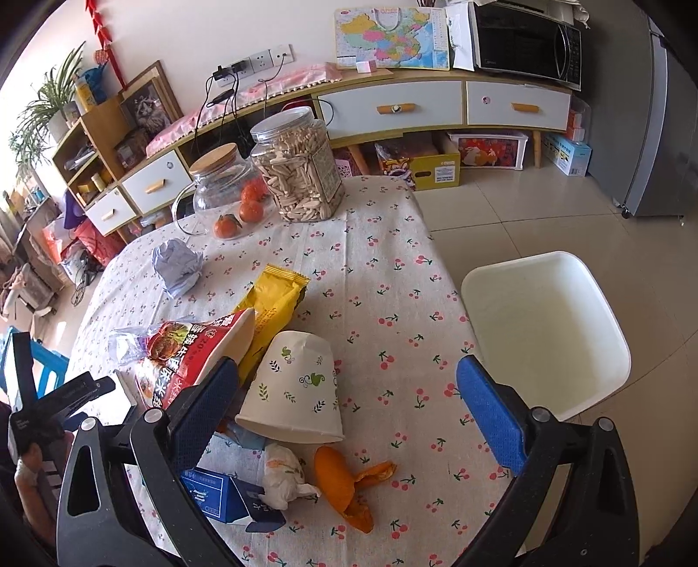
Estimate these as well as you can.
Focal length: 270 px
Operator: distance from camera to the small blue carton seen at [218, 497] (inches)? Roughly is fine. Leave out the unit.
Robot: 5
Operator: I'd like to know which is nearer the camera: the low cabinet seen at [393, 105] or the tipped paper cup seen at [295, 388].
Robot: tipped paper cup
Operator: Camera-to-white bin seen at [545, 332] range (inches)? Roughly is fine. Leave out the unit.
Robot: 16
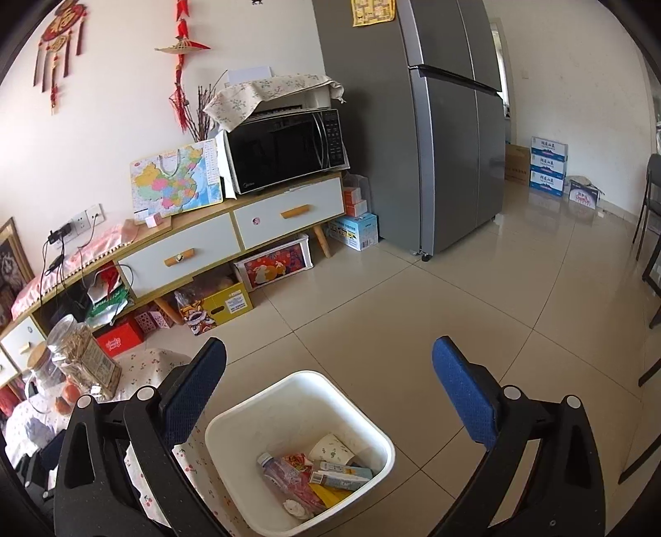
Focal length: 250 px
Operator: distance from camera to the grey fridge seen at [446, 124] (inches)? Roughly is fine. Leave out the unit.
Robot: 31
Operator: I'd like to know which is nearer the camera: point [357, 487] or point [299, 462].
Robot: point [357, 487]
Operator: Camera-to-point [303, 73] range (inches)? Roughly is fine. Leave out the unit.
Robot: 40
